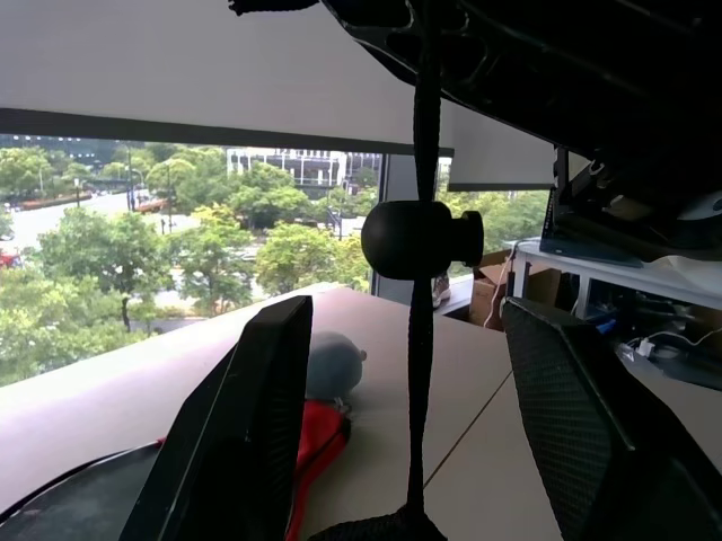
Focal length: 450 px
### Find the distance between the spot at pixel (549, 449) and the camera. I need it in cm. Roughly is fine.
8 cm.

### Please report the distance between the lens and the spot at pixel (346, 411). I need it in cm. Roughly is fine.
41 cm.

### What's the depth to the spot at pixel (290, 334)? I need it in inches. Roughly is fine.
3 in.

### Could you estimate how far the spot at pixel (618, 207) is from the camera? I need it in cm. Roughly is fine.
13 cm.

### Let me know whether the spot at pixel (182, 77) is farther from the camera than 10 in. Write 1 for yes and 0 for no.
1

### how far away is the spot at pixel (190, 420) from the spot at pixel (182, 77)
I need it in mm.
584 mm.

